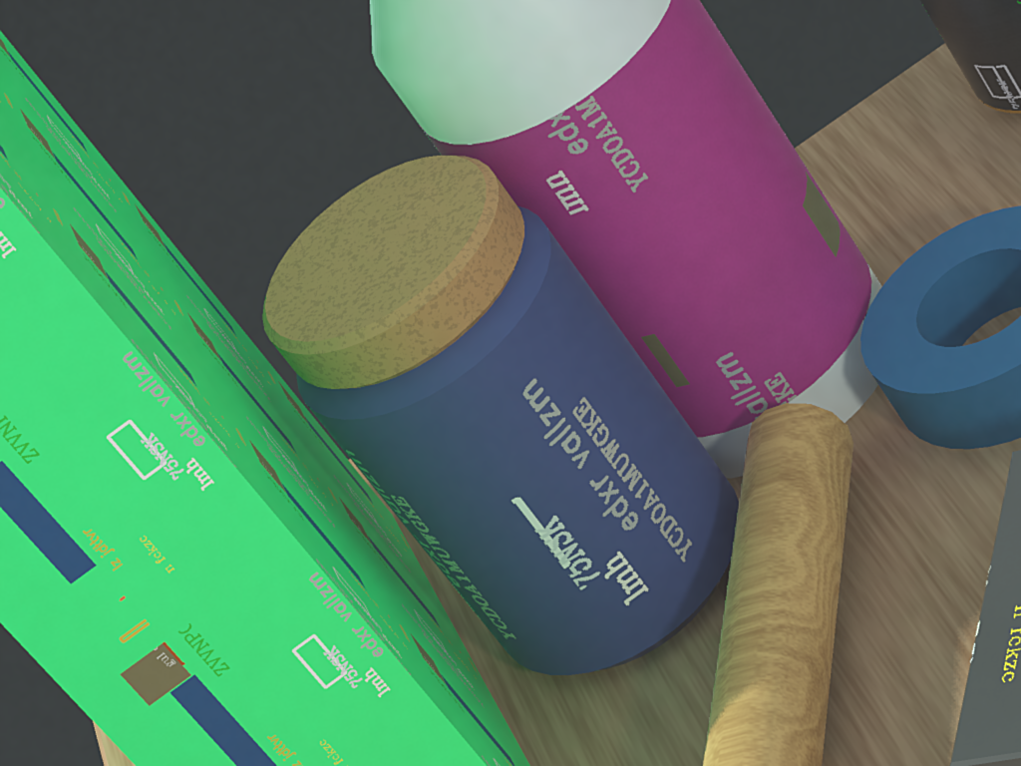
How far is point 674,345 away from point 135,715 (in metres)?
0.179

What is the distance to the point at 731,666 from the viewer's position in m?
0.641

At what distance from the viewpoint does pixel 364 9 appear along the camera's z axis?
249.4cm

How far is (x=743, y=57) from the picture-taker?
6.923 feet

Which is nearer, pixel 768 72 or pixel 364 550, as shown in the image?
pixel 364 550

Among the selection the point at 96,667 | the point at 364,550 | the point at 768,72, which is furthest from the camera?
the point at 768,72

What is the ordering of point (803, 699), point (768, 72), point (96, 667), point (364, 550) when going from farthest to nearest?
point (768, 72)
point (364, 550)
point (803, 699)
point (96, 667)

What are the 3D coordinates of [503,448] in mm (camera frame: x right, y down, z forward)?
(-2, 14, 656)

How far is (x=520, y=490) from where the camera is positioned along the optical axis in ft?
2.173

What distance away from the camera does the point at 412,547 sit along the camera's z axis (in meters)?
0.783

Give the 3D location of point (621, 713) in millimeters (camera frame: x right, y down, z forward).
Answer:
(26, 76, 690)

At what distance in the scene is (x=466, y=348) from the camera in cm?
64.5

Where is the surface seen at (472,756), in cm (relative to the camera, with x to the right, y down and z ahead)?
(-0.8, 7.7, 61.3)

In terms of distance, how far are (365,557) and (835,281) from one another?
135 millimetres

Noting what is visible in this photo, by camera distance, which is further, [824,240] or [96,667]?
[824,240]

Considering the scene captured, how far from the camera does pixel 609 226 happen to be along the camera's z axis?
2.236ft

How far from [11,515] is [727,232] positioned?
0.669 ft

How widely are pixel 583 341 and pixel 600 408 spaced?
0.051 ft

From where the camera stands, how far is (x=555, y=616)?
2.249 ft

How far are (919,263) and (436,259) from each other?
13.7cm

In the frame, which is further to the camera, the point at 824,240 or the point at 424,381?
the point at 824,240

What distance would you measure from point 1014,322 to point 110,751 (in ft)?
0.885

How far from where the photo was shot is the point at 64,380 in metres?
0.548
